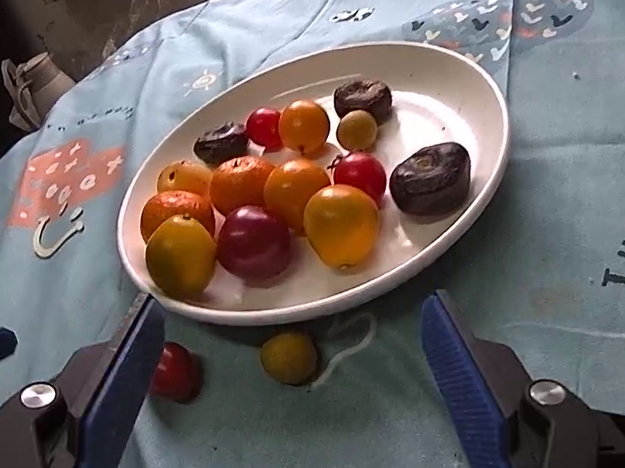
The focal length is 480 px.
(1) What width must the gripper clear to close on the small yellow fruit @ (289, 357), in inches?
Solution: 1.0 in.
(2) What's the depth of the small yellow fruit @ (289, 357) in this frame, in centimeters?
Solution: 20.2 cm.
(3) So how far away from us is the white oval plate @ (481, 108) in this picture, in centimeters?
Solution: 27.5 cm.
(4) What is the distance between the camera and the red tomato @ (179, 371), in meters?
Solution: 0.215 m.
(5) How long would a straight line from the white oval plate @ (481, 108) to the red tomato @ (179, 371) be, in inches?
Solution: 8.9 in.
